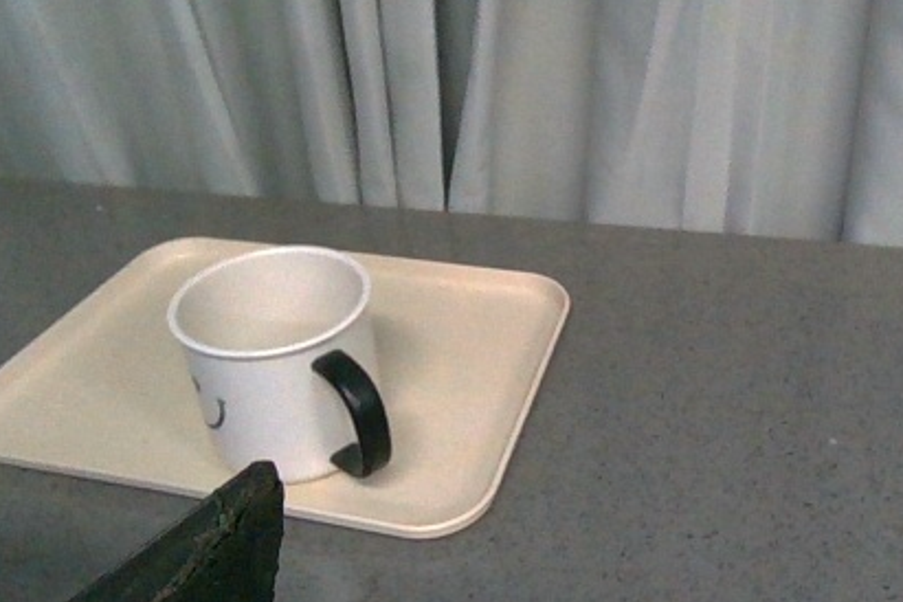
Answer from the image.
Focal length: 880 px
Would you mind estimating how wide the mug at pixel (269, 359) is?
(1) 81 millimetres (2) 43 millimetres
(1)

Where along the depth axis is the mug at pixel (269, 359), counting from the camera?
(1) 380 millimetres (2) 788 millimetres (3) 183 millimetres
(1)

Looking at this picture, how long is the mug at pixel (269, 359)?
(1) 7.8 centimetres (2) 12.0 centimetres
(2)

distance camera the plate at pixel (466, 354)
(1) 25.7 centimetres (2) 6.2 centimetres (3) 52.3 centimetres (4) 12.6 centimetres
(3)

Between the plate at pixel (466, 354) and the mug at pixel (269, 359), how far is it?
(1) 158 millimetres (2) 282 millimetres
(1)

